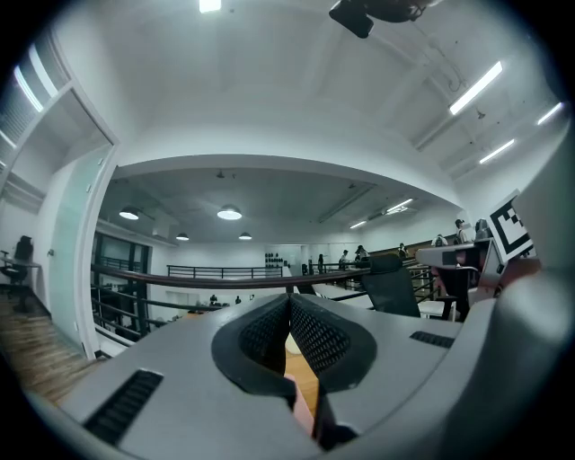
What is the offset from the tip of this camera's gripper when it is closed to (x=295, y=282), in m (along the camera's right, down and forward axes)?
(0.066, 0.427, 1.035)

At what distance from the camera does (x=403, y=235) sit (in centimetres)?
531.1

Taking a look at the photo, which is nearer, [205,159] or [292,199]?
[205,159]

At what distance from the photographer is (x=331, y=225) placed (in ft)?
26.963

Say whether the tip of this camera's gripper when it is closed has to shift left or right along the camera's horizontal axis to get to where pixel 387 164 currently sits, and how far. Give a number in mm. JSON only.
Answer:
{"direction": "right", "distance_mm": 1698}

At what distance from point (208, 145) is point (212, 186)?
3.225m

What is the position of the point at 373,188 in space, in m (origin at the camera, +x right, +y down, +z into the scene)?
(3.245, -1.493, 4.500)

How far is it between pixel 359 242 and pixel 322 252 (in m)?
2.355

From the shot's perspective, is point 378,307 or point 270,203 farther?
point 270,203

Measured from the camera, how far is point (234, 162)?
1.433m

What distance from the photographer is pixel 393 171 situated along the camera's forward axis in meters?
1.868

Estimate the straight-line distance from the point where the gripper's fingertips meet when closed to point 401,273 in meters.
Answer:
1.442

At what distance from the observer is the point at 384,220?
6198mm

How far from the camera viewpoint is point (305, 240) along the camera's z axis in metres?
7.614

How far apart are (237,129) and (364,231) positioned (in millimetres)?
7908

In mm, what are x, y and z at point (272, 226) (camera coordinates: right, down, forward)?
(-789, -61, 7594)

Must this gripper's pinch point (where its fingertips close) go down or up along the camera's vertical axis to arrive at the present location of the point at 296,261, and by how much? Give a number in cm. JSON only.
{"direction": "down", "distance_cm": 199.6}

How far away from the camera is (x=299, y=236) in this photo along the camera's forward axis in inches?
302.41

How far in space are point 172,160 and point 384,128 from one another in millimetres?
3984

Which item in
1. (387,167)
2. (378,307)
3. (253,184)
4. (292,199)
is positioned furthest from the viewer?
(292,199)

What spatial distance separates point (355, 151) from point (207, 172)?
3.771 meters

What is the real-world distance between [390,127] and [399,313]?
3718 mm

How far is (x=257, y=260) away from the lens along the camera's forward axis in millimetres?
7589

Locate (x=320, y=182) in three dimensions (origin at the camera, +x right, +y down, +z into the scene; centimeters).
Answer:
(114.0, -153.7, 442.6)

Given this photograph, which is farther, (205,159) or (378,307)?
(205,159)

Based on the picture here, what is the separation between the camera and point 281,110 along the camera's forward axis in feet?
5.607

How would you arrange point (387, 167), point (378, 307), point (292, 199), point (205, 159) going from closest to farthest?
1. point (378, 307)
2. point (205, 159)
3. point (387, 167)
4. point (292, 199)
